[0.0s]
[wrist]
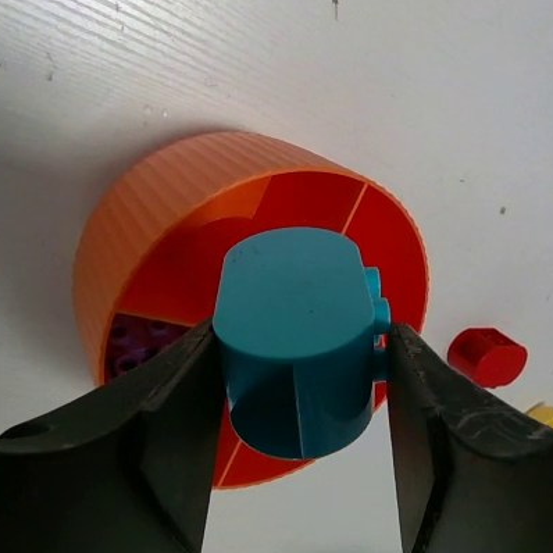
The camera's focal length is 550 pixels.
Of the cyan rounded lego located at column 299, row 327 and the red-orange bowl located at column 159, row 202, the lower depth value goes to the cyan rounded lego.
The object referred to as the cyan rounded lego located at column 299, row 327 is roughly 0.063 m long.
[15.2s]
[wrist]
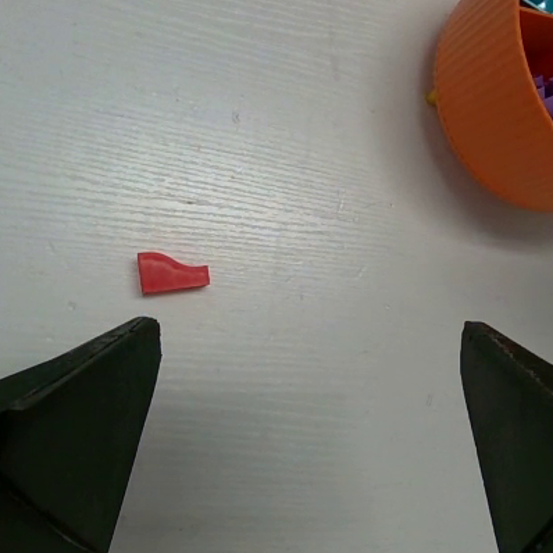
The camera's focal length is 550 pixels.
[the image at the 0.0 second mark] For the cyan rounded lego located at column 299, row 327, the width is 0.038 m.
